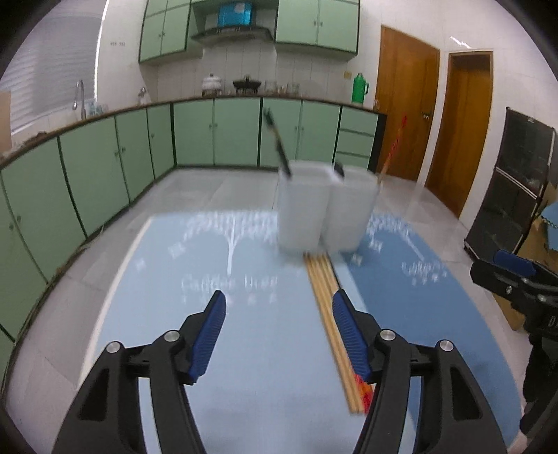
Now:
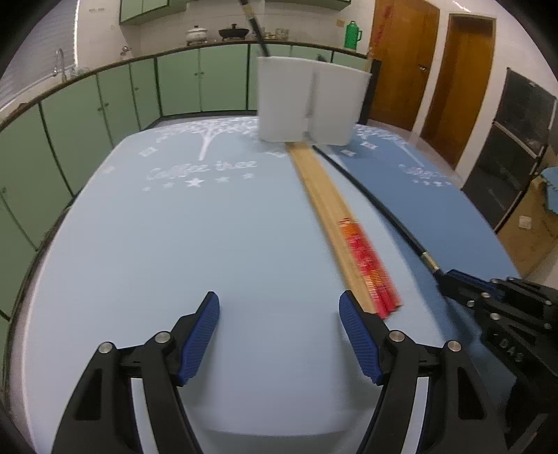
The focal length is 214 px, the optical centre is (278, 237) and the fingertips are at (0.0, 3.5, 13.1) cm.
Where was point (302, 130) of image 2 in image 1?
[317, 237]
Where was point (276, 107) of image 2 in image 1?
[295, 222]
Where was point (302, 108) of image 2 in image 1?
[318, 223]
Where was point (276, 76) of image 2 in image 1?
[296, 198]
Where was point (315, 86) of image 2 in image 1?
[330, 204]
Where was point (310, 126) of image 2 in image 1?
[324, 232]
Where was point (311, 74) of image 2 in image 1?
[327, 195]
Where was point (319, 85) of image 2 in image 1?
[335, 203]
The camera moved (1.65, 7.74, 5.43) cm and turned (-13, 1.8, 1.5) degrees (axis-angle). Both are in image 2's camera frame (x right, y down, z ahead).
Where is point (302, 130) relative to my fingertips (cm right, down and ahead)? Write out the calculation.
In image 1: (317, 237)
Lens distortion: too large to triangulate
Depth by eye: about 27.4 cm
Right of the camera: about 3.3 cm
Down from the camera: about -15.1 cm
From the fingertips = (right, down, depth) - fingertips = (3.3, -15.1, 27.4) - (0.0, 3.5, 13.1) = (3.3, -18.6, 14.3) cm
Would the fingertips close on that exact spot? no
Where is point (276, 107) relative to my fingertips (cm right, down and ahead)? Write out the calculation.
In image 1: (295, 222)
Lens distortion: too large to triangulate
Depth by eye: about 23.7 cm
Right of the camera: about -0.3 cm
Down from the camera: about -16.5 cm
From the fingertips = (right, down, depth) - fingertips = (-0.3, -16.5, 23.7) - (0.0, 3.5, 13.1) = (-0.3, -20.0, 10.6) cm
Would the fingertips close on that exact spot? no
